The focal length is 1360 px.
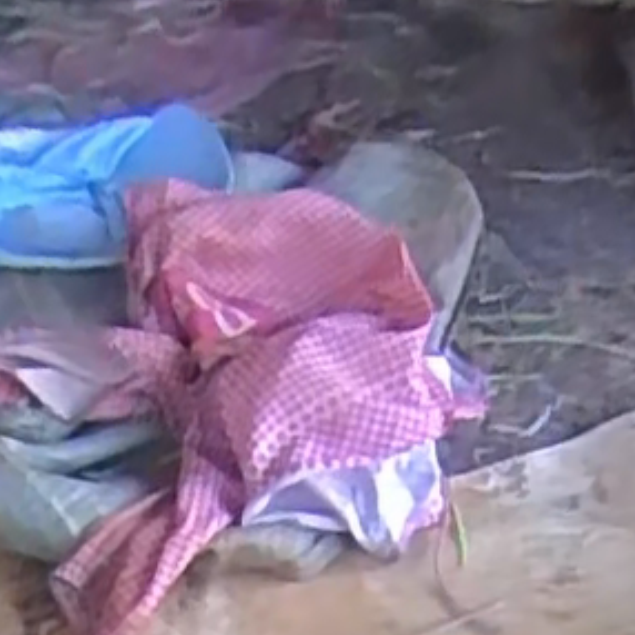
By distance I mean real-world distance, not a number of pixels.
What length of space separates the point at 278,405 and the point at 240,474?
0.204ft

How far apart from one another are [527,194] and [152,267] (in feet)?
1.878

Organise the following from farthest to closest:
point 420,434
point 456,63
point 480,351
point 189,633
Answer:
point 456,63, point 480,351, point 420,434, point 189,633

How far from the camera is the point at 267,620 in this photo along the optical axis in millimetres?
1009

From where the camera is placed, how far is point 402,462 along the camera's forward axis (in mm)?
1059

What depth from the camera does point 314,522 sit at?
3.476ft

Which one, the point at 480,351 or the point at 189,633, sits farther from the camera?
the point at 480,351

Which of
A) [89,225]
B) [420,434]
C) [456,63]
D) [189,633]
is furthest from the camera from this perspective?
[456,63]

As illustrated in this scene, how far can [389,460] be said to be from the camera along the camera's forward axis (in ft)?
3.458

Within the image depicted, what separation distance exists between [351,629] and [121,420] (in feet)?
0.943

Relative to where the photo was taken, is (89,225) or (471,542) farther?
(89,225)

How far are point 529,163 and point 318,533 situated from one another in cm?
79.4

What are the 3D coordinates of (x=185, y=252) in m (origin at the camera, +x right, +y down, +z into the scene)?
(-0.116, -0.057, 1.196)

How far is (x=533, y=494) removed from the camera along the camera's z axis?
1.141 metres

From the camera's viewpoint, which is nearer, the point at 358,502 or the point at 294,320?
the point at 358,502

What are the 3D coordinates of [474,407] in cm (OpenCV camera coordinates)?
(13.9, 8.0, 122.1)

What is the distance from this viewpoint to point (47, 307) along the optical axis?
1.230 meters

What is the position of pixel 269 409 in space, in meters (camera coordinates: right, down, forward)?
(-0.038, 0.073, 1.076)

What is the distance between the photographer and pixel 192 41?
2376mm

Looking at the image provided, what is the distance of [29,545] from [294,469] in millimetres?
209

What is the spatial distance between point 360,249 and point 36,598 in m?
0.442

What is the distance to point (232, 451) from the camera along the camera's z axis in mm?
1112

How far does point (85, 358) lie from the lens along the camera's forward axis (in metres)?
1.183
